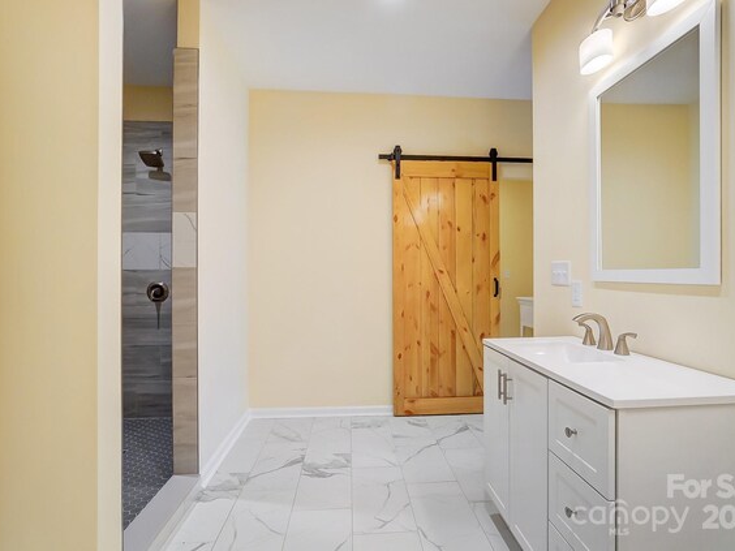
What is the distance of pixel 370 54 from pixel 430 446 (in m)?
2.76

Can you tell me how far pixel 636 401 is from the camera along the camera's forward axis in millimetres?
861

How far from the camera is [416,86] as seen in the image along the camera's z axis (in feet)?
9.72

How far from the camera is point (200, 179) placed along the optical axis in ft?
6.67

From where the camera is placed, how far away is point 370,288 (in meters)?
3.11

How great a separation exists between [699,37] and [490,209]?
200 cm

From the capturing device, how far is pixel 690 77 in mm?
1140

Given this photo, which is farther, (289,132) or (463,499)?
(289,132)

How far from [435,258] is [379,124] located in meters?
1.25

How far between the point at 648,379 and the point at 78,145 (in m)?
1.81

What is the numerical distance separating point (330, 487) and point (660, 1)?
101 inches

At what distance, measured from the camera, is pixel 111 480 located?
3.82 ft

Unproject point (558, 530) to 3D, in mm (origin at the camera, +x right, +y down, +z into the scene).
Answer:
(613, 818, 1132)

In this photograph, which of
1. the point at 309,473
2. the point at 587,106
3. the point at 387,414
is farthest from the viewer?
the point at 387,414

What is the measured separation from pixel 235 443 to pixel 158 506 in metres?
0.88

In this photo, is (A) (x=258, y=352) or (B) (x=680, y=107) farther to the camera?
(A) (x=258, y=352)

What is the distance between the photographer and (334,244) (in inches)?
122

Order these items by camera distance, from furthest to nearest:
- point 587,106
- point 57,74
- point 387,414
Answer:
point 387,414 → point 587,106 → point 57,74

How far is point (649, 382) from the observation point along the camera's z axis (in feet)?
3.32

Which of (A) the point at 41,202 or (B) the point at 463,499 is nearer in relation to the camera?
(A) the point at 41,202

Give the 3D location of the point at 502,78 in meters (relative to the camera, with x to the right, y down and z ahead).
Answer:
(1.07, -1.56, 2.82)

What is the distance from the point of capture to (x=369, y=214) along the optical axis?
123 inches

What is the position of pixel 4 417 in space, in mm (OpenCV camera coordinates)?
(-1036, 406, 1088)
